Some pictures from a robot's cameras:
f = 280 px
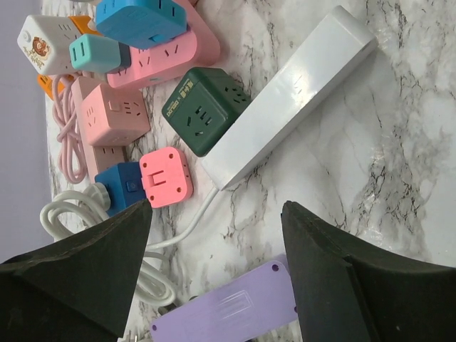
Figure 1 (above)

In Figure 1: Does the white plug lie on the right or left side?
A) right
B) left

A)

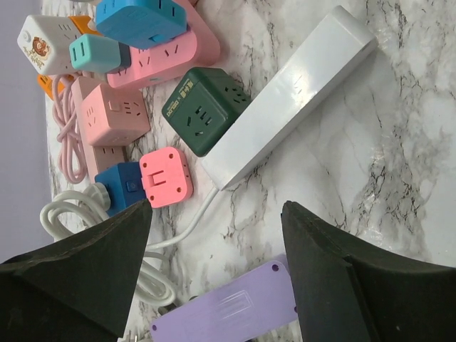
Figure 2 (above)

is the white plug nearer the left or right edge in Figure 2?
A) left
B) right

B)

